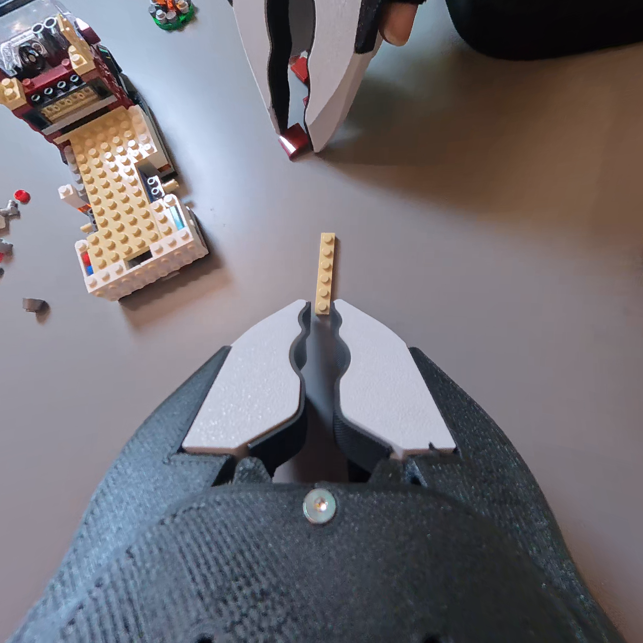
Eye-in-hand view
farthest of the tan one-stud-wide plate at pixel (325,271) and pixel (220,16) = pixel (220,16)
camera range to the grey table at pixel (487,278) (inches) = 5.7
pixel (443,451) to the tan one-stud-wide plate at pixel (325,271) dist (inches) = 4.3
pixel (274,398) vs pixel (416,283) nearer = pixel (274,398)
